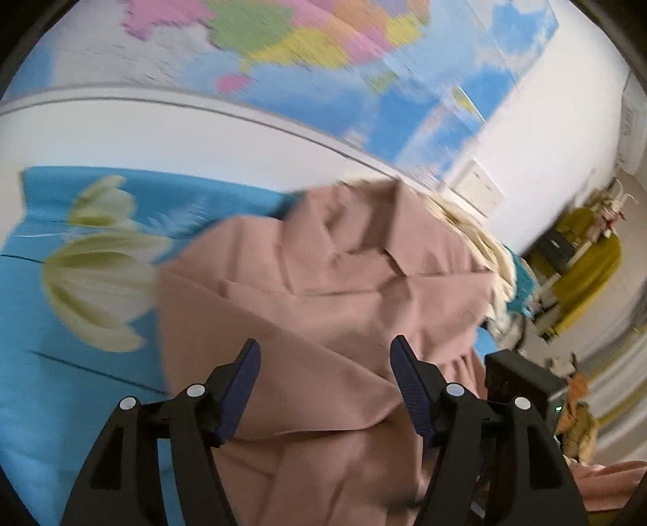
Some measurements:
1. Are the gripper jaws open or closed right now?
The jaws are open, with a clear gap between the two fingertips.
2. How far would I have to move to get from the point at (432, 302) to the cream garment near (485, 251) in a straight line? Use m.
Estimated: 0.201 m.
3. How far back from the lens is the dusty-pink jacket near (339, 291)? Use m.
It's 0.293 m away.
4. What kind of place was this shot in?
It looks like a bedroom or similar room at home, with a map on the wall.
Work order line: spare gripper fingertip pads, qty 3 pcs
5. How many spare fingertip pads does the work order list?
3 pcs
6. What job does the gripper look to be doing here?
It looks to be handling or folding a piece of clothing.
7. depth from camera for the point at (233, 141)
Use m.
The camera is 0.281 m from the point at (233, 141).
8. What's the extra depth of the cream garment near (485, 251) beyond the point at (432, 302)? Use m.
Approximately 0.078 m.
